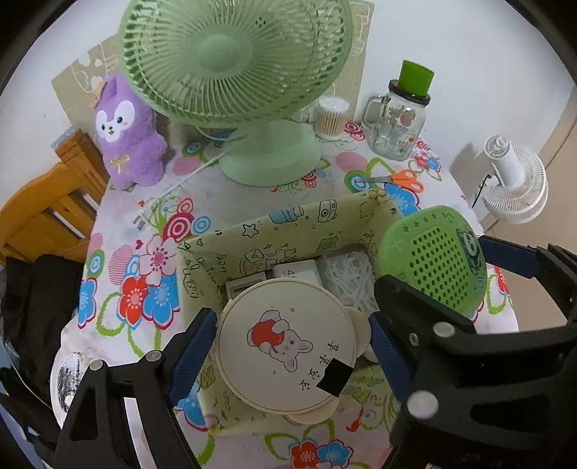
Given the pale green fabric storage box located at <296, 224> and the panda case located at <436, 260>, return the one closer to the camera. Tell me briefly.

The panda case, by the look of it.

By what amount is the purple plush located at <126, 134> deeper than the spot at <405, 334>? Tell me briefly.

Close to 168 mm.

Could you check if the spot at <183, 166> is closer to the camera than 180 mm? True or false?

False

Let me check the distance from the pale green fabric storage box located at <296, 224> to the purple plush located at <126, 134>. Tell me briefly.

Just about 312 mm.

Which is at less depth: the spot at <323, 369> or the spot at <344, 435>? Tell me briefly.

The spot at <323, 369>, I think.

